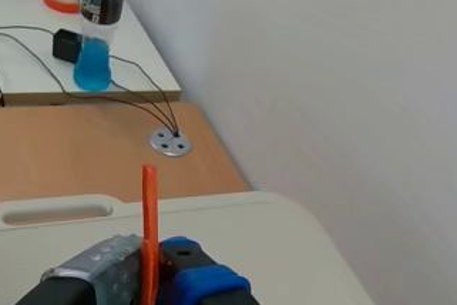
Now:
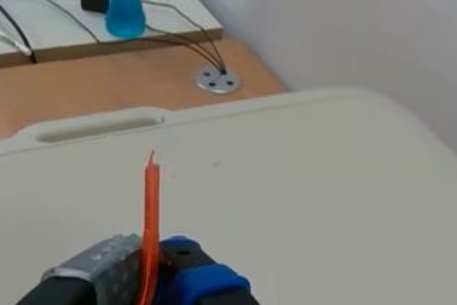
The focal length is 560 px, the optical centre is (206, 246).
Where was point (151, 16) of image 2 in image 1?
[116, 71]
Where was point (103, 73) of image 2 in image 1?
[66, 123]
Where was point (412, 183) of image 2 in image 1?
[308, 287]
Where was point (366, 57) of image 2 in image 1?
[299, 148]
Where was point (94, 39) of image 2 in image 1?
[61, 88]
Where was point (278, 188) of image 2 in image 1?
hidden
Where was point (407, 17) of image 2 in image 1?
[334, 125]
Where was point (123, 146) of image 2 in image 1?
[75, 234]
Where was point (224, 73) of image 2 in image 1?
[176, 136]
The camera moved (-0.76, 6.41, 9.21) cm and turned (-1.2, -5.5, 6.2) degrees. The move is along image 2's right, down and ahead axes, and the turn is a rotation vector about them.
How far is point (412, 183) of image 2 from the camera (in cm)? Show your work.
Same point in image 1: (308, 287)
Lens distortion: small
Corrected for the turn = (308, 287) rotated by (1.2, 5.5, -6.2) degrees = (368, 262)
Disparity in y = 262 - 183 = 79 px
Pixels from centre = 262 - 246 = 16 px
Depth = (focal length * move down - pixels from centre * move ahead) / disparity = (560 * 6.41 - 16 * 9.21) / 79 = (3589.6 - 147.36) / 79 = 3442.24 / 79 = 43.6 cm
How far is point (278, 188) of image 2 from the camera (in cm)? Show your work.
Same point in image 1: hidden, so can't triangulate
Estimated depth ≈ 41.3 cm
